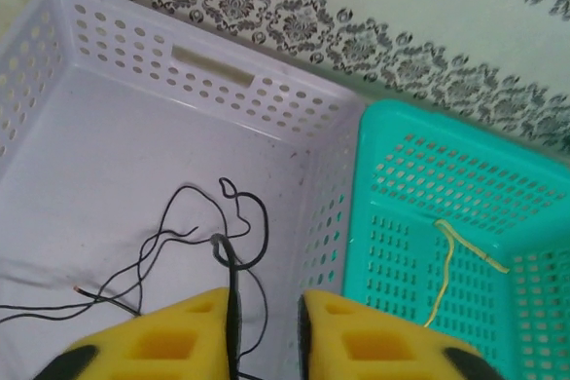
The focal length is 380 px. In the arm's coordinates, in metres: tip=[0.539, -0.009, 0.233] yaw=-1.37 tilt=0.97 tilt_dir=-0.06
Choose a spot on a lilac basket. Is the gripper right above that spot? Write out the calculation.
Lilac basket: at (216, 67)
Where the gripper would land: (165, 340)
Gap right in the image: about 0.008 m
Gap up in the image: about 0.197 m
Image right, in the arm's axes = (cos(yaw), sin(yaw)) = (cos(-1.37), sin(-1.37)) = (0.199, -0.980)
Image up, in the arm's axes = (-sin(yaw), cos(yaw)) = (0.980, 0.199)
Move = gap right * image right + gap up * image up = 0.008 * (0.199, -0.980) + 0.197 * (0.980, 0.199) = (0.195, 0.031) m
Target = tip + move = (0.539, -0.009) + (0.195, 0.031) = (0.734, 0.022) m
Distance to move = sqrt(0.195^2 + 0.031^2) = 0.197 m
Lined up (within 0.02 m)? 0.197 >= 0.02, so no
